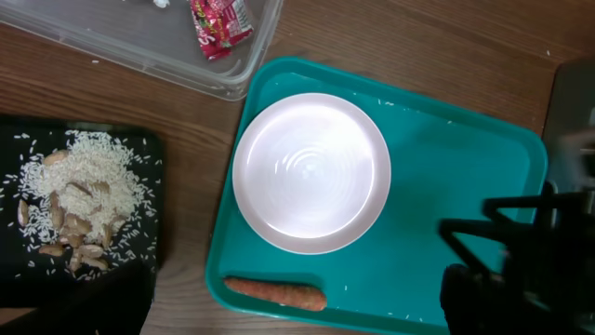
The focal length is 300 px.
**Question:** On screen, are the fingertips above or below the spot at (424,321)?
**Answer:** above

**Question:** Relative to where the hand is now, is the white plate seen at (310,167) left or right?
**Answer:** right

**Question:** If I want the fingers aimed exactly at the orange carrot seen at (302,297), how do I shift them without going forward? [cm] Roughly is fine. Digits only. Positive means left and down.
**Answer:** (-1, +22)

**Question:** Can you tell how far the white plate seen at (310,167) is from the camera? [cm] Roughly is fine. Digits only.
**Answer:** 36

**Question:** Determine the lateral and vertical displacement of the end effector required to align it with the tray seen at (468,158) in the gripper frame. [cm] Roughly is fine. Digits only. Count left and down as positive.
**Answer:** (-23, +9)

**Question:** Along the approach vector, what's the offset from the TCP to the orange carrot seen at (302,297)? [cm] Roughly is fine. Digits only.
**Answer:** 18

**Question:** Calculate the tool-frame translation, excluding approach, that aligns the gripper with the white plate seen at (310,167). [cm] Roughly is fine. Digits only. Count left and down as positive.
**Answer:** (-1, +9)

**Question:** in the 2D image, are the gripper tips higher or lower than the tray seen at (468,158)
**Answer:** lower

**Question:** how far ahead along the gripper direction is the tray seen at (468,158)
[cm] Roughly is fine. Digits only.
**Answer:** 30

